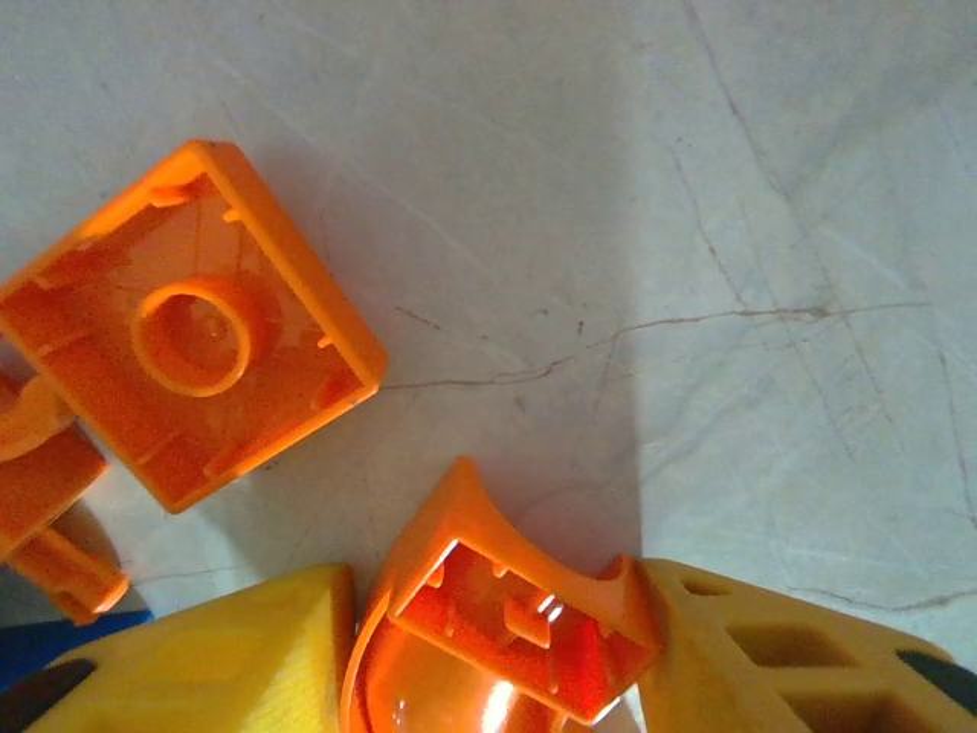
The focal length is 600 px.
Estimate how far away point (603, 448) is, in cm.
8.5
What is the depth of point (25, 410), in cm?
7.0
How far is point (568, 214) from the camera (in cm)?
7.4
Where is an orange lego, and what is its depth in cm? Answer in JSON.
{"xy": [185, 319], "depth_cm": 7.0}
